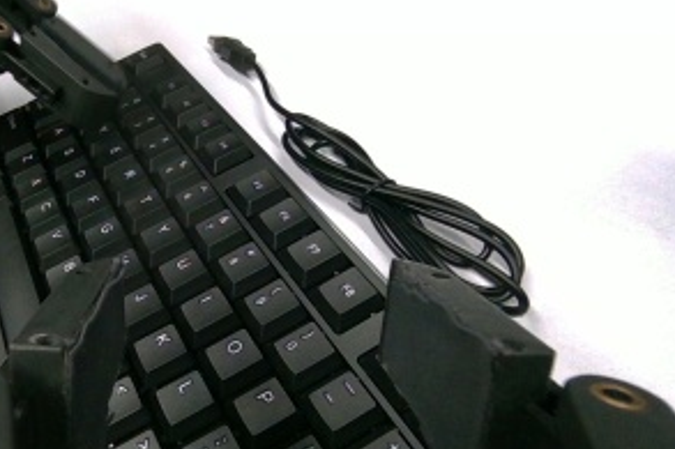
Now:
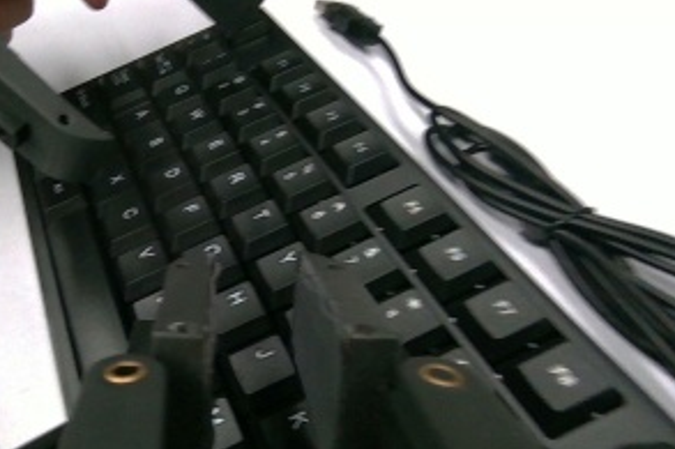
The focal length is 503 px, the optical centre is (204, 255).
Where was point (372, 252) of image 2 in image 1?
[225, 219]
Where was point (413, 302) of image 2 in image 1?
[250, 252]
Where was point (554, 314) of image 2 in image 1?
[345, 249]
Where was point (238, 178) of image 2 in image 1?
[131, 174]
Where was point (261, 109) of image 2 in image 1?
[152, 121]
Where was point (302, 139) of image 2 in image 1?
[182, 142]
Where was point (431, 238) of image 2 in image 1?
[270, 206]
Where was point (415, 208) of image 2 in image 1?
[260, 185]
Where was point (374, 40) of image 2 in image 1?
[250, 65]
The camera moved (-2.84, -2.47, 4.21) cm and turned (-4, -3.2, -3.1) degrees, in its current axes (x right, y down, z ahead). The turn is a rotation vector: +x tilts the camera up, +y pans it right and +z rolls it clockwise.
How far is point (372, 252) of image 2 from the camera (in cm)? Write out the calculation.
In image 1: (225, 219)
Lens distortion: small
With the camera's turn undone = (225, 219) rotated by (4, 3.2, 3.1) degrees = (256, 185)
Shift in x = 256 − 372 = -116 px
Pixels from centre = 256 − 204 = 52 px
Depth = (focal length × move right − pixels from centre × move ahead) / shift = (503 × (-2.84) − 52 × 4.21) / (-116) = (-1428.52 − 218.92) / (-116) = -1647.44 / (-116) = 14.2 cm
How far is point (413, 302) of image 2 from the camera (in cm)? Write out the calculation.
In image 1: (250, 252)
Lens distortion: small
With the camera's turn undone = (250, 252) rotated by (4, 3.2, 3.1) degrees = (280, 220)
Shift in x = 280 − 413 = -133 px
Pixels from centre = 280 − 204 = 76 px
Depth = (focal length × move right − pixels from centre × move ahead) / shift = (503 × (-2.84) − 76 × 4.21) / (-133) = (-1428.52 − 319.96) / (-133) = -1748.48 / (-133) = 13.1 cm
